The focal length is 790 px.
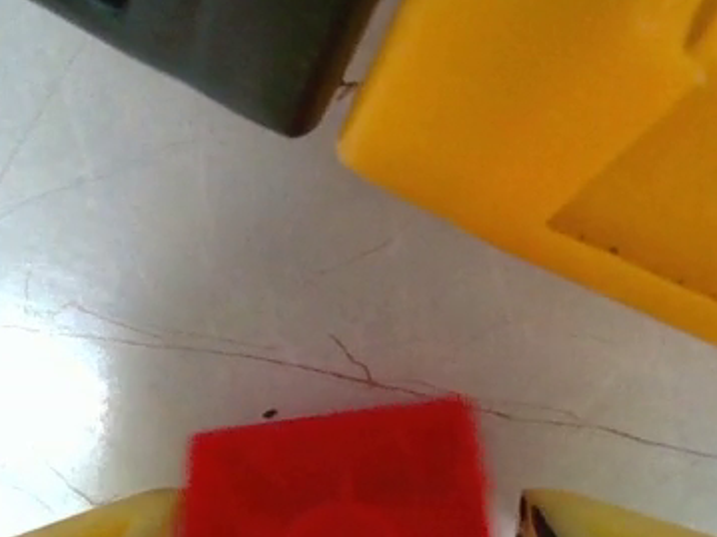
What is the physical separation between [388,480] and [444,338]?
0.059 feet

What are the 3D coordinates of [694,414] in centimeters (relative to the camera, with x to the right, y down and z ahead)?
(4.1, 1.8, 9.7)

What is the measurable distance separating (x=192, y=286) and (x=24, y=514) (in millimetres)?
39

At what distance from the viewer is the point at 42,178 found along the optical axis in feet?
0.30

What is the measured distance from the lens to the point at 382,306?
9.4 cm

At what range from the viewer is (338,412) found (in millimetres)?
97

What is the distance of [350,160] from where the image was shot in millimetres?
57

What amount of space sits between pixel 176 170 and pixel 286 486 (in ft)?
0.13

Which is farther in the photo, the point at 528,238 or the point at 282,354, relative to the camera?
the point at 282,354

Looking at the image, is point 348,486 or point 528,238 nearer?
point 528,238

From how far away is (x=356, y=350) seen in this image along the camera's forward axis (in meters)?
0.10

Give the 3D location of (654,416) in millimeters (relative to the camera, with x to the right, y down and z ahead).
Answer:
(36, 18, 97)

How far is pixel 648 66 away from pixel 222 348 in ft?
0.22

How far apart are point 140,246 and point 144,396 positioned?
1.9 cm

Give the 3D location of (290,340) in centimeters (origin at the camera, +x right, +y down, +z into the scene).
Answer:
(-0.8, 0.9, 9.6)

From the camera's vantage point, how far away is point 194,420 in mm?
98

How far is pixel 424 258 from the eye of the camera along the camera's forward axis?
0.09 meters

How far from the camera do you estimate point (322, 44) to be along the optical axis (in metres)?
0.05

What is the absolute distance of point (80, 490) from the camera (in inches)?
3.98

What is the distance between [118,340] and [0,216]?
20 mm
